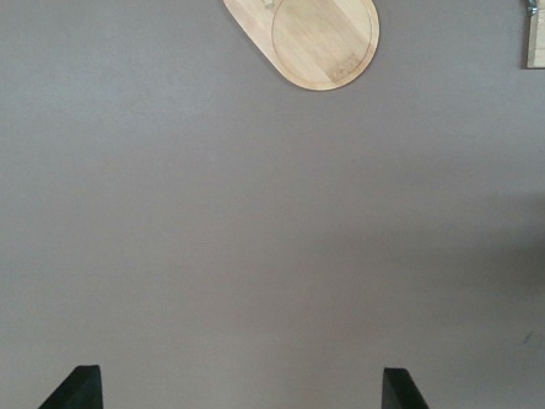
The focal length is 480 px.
Prompt: What's the camera's distance to the spot at (156, 159) (millimetres)?
Response: 615 millimeters

Prompt: What is the distance between the spot at (478, 232) and the spot at (156, 159), measured point to point (millimetres)?
Response: 433 millimeters

Prompt: How far into the scene is the spot at (324, 408), counting from the camera (millimetres)?
Response: 675 millimeters

Prompt: How long would a straight line from the spot at (338, 231) to the spot at (27, 184) be (millimetres)?
Response: 413 millimeters

Prompt: Check: the spot at (478, 232) nearer than 1400 millimeters to camera? (Y/N)
Response: Y

Prompt: Distance from camera to the spot at (27, 184): does it exceed 1500 millimeters? (Y/N)
Response: N

